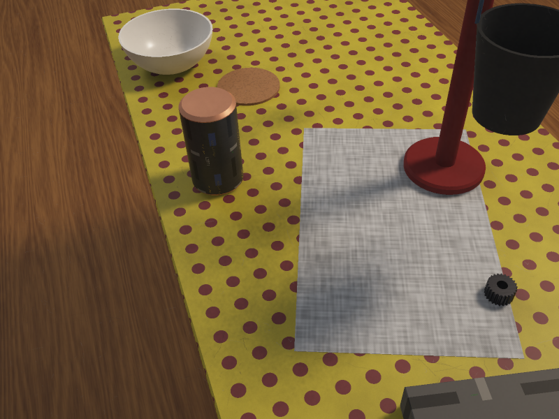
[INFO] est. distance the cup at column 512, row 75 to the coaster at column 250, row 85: 49 cm.
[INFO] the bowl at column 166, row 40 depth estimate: 99 cm.
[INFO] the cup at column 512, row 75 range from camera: 48 cm.
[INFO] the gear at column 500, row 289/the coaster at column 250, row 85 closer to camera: The gear.
